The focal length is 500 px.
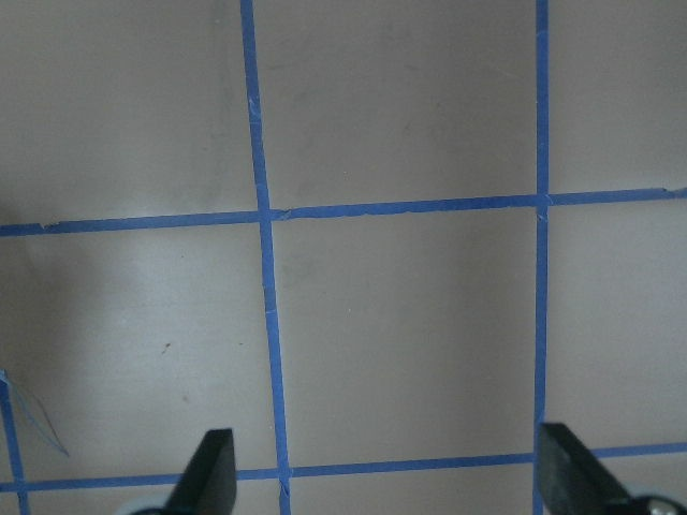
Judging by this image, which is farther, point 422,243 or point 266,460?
point 266,460

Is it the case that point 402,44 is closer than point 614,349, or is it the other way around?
point 402,44

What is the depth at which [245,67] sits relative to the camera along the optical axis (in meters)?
0.41

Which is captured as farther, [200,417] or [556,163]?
[200,417]

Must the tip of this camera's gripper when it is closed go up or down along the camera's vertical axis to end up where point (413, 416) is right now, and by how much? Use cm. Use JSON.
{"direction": "down", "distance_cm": 8.9}

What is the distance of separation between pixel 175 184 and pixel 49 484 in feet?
1.01

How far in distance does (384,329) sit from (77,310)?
27.1 centimetres

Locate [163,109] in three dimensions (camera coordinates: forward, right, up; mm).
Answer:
(412, -150, 122)

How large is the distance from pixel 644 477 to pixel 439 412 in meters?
0.21

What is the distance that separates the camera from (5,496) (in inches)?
18.29

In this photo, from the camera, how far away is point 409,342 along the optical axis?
1.469 feet

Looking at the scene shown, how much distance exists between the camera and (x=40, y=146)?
1.362ft

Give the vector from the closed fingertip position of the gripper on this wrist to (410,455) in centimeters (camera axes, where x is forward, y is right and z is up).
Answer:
(30.5, 4.9, -12.7)

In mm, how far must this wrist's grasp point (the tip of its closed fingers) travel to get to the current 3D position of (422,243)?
288

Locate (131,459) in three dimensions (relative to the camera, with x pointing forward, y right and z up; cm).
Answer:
(46.1, -19.8, -18.7)

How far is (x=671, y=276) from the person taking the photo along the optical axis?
0.44 meters

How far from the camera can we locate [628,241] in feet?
1.43

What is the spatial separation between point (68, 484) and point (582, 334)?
49.4cm

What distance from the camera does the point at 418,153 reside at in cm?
42.2

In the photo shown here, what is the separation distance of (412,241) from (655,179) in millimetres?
215

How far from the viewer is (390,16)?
1.324 feet

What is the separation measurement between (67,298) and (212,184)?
16.4cm

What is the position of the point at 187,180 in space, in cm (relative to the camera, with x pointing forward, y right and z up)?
(42.2, -13.4, 6.5)

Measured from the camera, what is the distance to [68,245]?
16.87 inches

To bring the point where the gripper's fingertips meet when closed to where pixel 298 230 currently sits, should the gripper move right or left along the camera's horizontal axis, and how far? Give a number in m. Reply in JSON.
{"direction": "left", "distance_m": 0.052}
